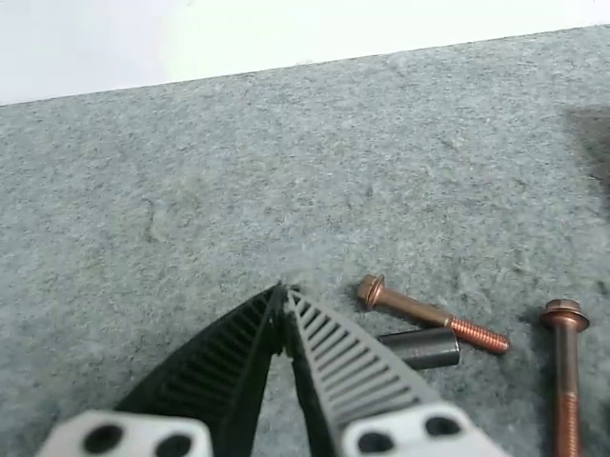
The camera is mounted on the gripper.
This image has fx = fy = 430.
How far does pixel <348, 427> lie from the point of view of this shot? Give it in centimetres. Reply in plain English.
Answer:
The depth at pixel <348, 427> is 7.8 centimeters.
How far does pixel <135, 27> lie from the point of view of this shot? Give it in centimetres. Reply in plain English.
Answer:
The depth at pixel <135, 27> is 38.7 centimeters.
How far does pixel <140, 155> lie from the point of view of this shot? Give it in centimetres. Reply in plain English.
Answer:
The depth at pixel <140, 155> is 34.1 centimeters.
